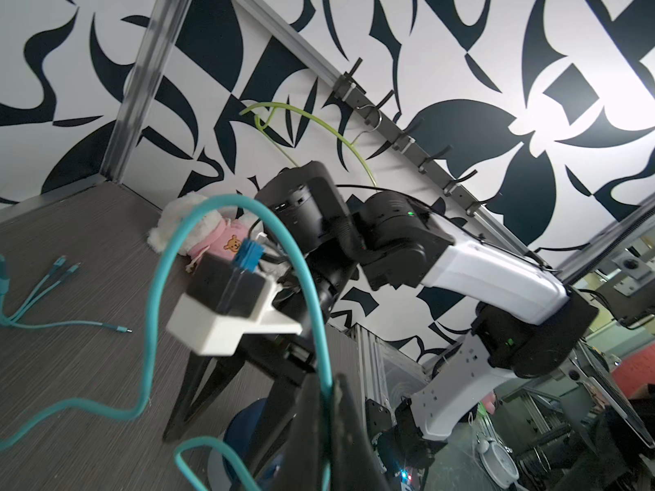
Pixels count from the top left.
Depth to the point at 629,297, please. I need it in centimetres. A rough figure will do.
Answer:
The depth is 64 cm.
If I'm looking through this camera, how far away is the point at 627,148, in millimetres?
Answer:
582 mm from the camera.
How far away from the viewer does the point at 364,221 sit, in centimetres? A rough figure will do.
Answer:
It's 26 cm away.
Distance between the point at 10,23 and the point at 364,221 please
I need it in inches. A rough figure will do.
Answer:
About 18 in, straight-line.
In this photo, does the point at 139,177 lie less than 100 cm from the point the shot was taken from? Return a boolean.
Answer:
True
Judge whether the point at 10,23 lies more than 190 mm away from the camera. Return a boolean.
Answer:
True
